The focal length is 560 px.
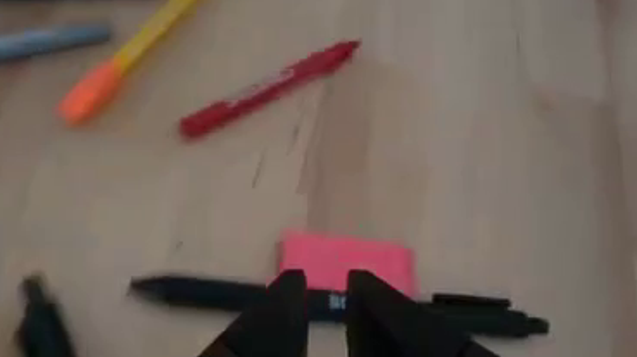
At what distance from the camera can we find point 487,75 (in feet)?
0.869

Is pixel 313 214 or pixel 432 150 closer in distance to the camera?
pixel 313 214

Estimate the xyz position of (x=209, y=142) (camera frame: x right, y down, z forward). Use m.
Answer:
(-0.041, -0.013, 0.206)

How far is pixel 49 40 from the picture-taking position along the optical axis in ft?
0.654

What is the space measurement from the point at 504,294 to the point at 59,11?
202 millimetres

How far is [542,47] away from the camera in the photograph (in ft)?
0.935

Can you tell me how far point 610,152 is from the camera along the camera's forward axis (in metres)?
0.265

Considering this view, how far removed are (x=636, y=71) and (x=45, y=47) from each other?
0.915 ft

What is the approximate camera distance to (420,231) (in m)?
0.215

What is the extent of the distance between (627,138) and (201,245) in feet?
0.682

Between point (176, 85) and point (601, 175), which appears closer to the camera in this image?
point (176, 85)

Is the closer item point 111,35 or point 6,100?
point 6,100

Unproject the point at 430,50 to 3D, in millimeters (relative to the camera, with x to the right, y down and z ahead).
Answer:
(51, -58, 261)

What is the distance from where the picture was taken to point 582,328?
218mm

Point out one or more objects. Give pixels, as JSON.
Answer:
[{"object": "pink eraser", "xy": [346, 259]}, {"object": "black pen", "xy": [453, 309]}]

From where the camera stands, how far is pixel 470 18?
279mm

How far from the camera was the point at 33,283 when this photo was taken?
16.4 cm
